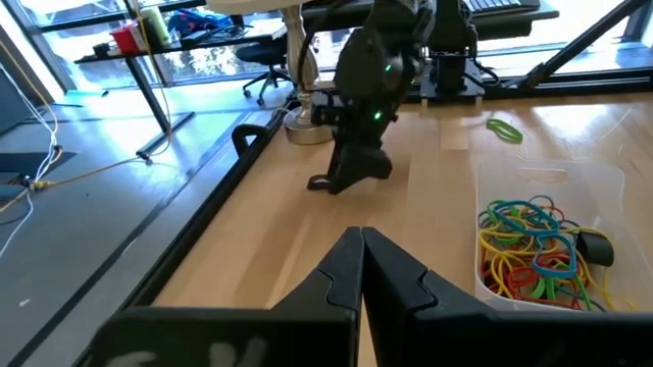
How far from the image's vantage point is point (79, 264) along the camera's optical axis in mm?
2060

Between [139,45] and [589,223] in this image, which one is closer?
[589,223]

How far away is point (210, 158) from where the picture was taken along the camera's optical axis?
9.499 feet

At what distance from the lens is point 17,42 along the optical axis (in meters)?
4.07

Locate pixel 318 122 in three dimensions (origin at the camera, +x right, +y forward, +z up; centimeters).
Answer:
(-1.4, 45.0, 8.8)

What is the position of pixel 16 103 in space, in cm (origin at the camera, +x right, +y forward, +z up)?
(-401.7, 420.8, 108.1)

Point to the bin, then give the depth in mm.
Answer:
(552, 245), 339 mm

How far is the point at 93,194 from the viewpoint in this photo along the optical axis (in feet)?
9.04

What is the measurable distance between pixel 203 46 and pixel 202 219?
6.686 feet

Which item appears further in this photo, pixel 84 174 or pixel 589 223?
pixel 84 174

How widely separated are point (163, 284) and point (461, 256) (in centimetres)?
36.7

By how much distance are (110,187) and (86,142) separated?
132.9cm

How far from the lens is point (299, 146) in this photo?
0.65 meters

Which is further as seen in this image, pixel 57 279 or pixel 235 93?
pixel 235 93

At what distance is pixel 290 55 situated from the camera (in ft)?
1.96

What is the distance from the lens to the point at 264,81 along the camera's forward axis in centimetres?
370.2

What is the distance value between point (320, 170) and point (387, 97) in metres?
0.19

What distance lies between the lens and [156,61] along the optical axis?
3.91 meters
